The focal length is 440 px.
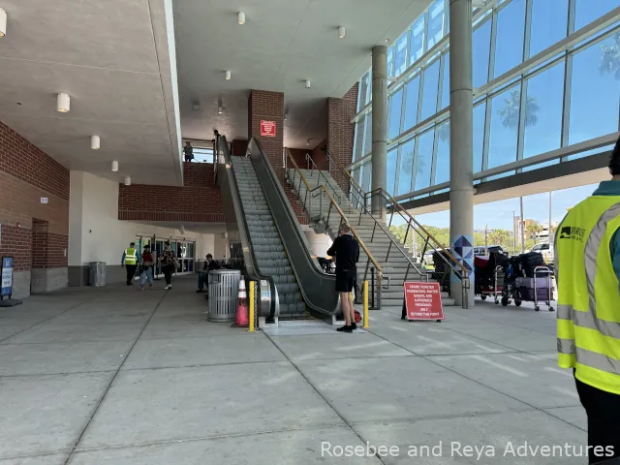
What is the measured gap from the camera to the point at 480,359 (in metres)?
5.51

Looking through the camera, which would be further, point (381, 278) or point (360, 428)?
point (381, 278)

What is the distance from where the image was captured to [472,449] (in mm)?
2961

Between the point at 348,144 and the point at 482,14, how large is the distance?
8041mm

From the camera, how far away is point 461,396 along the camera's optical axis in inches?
159

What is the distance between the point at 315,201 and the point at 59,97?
927cm

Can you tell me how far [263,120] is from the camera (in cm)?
1909

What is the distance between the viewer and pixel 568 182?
11.6 meters

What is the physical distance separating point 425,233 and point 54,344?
9831mm

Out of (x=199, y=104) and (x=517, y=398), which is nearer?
(x=517, y=398)

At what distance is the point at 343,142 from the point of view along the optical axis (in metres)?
21.2

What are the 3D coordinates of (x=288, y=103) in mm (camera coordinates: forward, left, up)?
(21297, 1045, 6199)

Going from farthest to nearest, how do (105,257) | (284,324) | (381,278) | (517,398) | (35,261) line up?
(105,257) → (35,261) → (381,278) → (284,324) → (517,398)

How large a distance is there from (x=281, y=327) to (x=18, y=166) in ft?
29.0

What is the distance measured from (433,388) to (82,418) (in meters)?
3.06

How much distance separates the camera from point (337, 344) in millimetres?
6324

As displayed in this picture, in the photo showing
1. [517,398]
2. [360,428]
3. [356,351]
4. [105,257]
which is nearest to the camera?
[360,428]

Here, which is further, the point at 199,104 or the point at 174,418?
the point at 199,104

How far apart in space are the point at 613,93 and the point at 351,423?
1090cm

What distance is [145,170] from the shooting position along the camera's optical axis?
16453mm

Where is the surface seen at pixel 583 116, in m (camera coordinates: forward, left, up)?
(10.95, -6.74, 2.85)

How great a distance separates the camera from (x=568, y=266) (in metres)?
1.89

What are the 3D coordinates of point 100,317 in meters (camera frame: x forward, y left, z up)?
(8.71, 4.11, -1.66)
